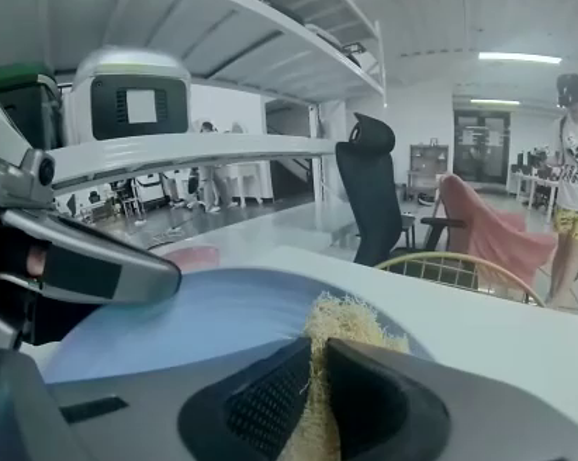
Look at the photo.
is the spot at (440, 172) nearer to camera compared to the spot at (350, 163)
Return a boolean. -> False
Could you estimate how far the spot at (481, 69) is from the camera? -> ~2.39 metres
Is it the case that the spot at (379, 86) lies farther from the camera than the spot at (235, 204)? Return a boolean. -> False
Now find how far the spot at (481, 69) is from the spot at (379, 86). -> ~3.72 metres
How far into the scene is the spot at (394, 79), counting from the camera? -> ~3.57 metres
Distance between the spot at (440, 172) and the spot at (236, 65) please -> ~4.50 metres
